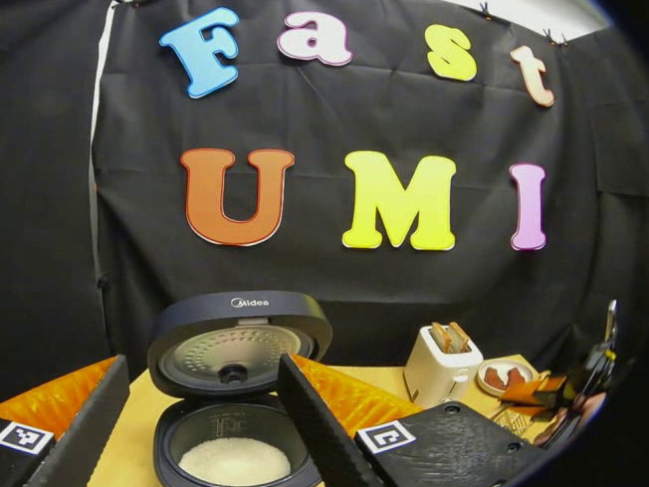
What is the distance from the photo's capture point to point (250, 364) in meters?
0.400

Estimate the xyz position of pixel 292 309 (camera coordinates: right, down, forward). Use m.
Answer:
(-0.030, 0.075, 0.316)

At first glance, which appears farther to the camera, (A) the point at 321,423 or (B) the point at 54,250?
(B) the point at 54,250

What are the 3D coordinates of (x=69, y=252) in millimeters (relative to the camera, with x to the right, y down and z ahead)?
(-695, 41, 670)

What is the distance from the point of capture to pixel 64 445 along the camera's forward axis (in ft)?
0.159

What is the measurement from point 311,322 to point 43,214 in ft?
2.447

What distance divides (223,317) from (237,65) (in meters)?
0.855

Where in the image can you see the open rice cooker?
(235, 469)

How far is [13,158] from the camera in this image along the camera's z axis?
0.445 meters

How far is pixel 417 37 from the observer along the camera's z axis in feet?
2.639

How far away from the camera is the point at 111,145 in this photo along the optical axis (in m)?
0.740

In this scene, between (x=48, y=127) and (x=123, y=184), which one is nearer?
(x=48, y=127)

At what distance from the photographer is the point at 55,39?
1.474ft

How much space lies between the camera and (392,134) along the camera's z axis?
0.856 metres

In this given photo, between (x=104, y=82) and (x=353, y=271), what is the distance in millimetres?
1008

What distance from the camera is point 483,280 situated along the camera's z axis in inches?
34.92

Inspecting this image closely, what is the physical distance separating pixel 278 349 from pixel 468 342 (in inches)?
18.19

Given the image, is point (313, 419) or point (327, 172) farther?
point (327, 172)
